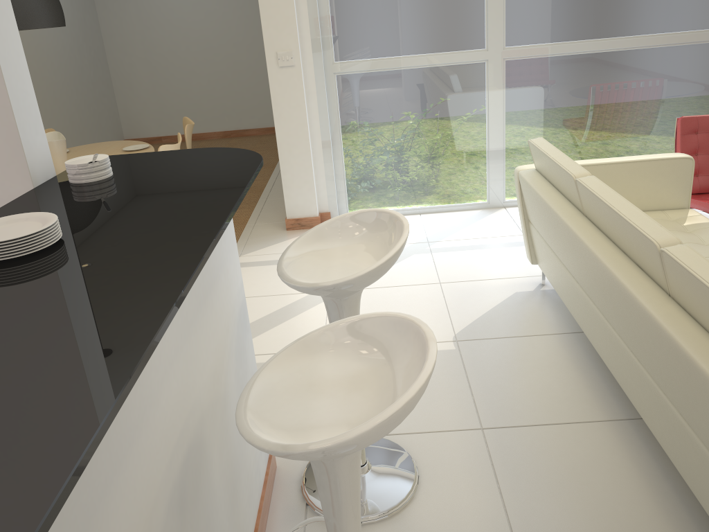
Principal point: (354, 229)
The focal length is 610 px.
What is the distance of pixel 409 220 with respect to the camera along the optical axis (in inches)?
196

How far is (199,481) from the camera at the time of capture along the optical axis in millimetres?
1494

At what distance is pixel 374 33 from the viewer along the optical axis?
4.62m

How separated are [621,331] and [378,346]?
3.93 feet

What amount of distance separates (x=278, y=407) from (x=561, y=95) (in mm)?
4135

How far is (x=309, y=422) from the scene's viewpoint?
126cm

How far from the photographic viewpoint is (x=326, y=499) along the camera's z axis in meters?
1.38

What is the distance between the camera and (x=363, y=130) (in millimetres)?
4870

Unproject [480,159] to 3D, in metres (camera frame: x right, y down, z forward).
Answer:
(1.01, -0.57, 4.95)

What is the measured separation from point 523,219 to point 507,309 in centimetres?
52

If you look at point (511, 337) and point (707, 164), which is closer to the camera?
point (511, 337)

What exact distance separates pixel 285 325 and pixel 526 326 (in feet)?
4.37

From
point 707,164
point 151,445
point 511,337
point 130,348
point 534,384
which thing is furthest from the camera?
point 707,164

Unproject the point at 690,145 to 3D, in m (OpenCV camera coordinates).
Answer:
(2.19, -0.55, 4.00)

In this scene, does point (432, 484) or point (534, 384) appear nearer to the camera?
point (432, 484)

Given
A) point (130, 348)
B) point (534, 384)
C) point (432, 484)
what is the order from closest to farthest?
point (130, 348)
point (432, 484)
point (534, 384)

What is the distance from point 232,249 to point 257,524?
92 cm

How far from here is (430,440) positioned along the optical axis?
8.17 ft

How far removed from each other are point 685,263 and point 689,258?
33 mm

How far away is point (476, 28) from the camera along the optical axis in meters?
4.60

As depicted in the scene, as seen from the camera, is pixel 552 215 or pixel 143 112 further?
pixel 143 112

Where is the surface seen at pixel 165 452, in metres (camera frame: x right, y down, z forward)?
(-0.40, 0.47, 1.29)

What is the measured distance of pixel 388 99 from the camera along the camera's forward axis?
4784 millimetres
